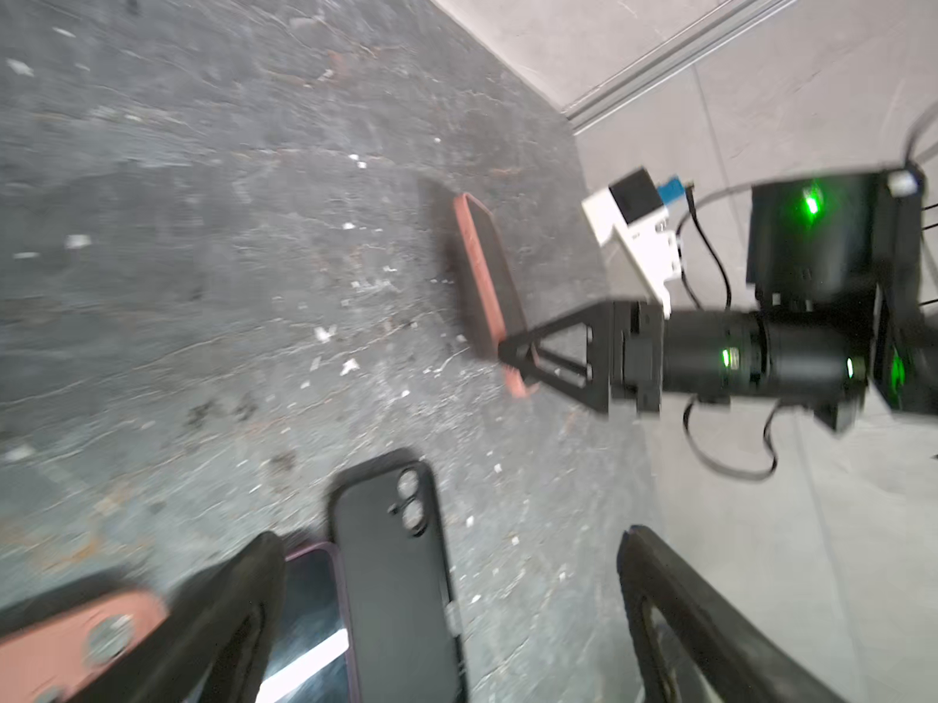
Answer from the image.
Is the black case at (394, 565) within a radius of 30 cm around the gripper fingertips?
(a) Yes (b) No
(a)

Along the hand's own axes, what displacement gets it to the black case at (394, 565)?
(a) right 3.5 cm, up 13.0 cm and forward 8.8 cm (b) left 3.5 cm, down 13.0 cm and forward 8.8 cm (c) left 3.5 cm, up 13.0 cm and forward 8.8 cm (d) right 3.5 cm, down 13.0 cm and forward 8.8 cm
(b)

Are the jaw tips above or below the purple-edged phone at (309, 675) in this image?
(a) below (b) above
(b)

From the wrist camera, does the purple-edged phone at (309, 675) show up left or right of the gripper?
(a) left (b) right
(a)

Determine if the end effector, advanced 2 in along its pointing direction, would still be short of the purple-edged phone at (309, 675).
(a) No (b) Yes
(a)

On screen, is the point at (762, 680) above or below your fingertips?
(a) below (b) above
(a)

